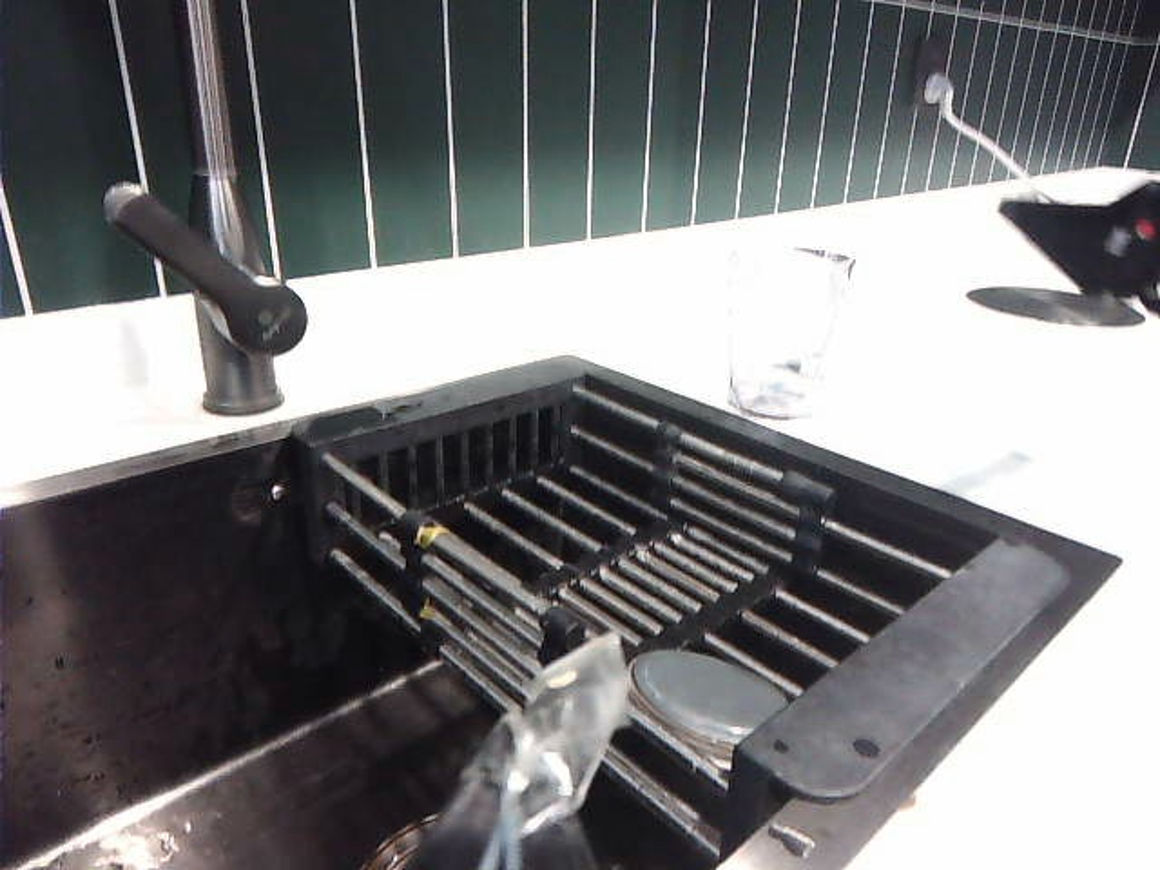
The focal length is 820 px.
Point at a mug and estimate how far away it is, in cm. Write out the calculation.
Location: (783, 330)
Endpoints: (769, 418), (797, 246)
Span in the image = √((797 − 769)² + (418 − 246)²) = 174 px
True span ≈ 11.1 cm
Depth = focal length × true span ÷ span in the image = 820 × 11.1 ÷ 174 = 52.3 cm
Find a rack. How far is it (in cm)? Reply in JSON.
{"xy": [599, 546], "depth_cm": 51.5}
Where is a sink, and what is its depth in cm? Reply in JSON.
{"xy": [870, 716], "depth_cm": 27.8}
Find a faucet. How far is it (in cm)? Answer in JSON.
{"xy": [227, 272], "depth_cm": 42.7}
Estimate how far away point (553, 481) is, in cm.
59.7
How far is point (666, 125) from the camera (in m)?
0.819
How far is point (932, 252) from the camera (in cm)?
110.7
